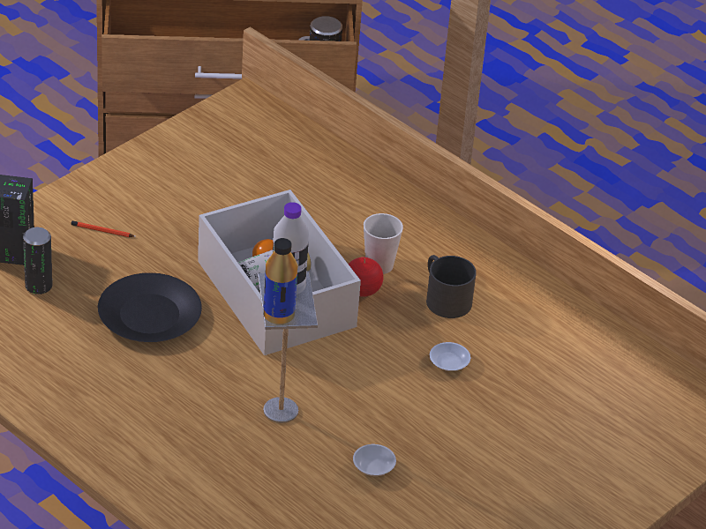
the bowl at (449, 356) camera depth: 448 cm.
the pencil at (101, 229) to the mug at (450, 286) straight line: 73 cm.
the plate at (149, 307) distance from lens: 453 cm.
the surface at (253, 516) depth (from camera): 414 cm.
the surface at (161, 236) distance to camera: 470 cm.
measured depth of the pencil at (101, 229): 469 cm.
